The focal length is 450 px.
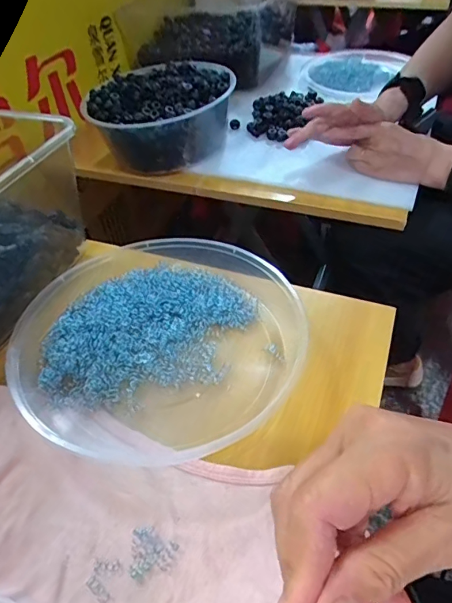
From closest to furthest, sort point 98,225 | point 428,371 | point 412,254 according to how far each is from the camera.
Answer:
point 412,254 < point 428,371 < point 98,225

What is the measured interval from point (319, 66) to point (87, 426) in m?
0.86

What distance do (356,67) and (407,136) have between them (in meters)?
0.38

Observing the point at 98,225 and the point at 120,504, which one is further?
the point at 98,225

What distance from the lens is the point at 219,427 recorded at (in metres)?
0.34

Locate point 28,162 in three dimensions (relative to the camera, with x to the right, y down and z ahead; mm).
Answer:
(-154, -109, 347)

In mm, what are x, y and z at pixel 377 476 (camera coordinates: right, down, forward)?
(58, 67, 170)

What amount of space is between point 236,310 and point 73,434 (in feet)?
0.56

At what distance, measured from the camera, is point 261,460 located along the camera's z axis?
324 mm

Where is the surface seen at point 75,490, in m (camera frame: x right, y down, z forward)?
(-0.104, 0.131, 0.307)

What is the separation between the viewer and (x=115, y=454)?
32.2 cm

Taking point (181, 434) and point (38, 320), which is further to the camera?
point (38, 320)

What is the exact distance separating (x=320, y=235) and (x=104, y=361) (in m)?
0.39

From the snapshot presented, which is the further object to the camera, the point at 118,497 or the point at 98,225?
the point at 98,225

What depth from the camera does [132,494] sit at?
302mm

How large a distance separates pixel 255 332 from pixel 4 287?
0.22 m

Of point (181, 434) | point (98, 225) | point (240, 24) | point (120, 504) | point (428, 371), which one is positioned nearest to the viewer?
point (120, 504)

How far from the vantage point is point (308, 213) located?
0.62 meters

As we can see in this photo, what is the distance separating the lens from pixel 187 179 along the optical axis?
0.67 m

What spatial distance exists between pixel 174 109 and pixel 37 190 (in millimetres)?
238

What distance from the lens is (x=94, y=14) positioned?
815 millimetres

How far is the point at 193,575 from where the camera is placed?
0.27 m

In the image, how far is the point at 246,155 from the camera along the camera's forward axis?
0.71 meters
